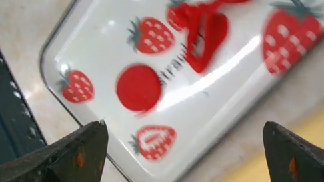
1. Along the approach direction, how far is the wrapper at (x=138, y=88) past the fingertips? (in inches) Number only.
6
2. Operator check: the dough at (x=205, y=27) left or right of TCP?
right
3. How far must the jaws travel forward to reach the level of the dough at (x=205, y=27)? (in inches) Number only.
7
